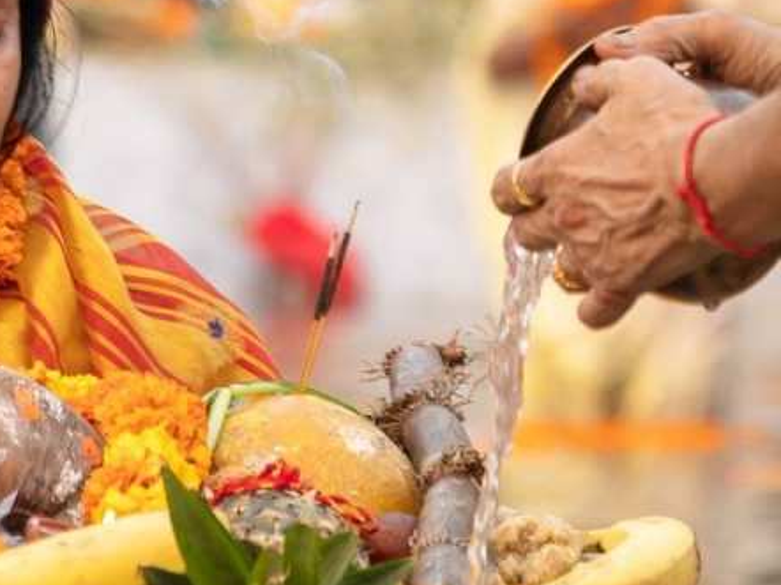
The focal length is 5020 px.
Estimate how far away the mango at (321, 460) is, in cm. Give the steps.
Opposite edges: (216, 438), (418, 495)
Real size ≈ 22.9 cm
Size in pixels = √((418 - 216)² + (495 - 438)²) = 210 px
Distance from the camera = focal length · real size / size in pixels = 5020 · 22.9 / 210 = 547.4 cm
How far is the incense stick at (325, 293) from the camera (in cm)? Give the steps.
Opposite edges: (356, 201), (302, 386)
Real size ≈ 23.0 cm
Size in pixels = √((356 - 302)² + (386 - 201)²) = 193 px
Distance from the camera = focal length · real size / size in pixels = 5020 · 23.0 / 193 = 598.2 cm
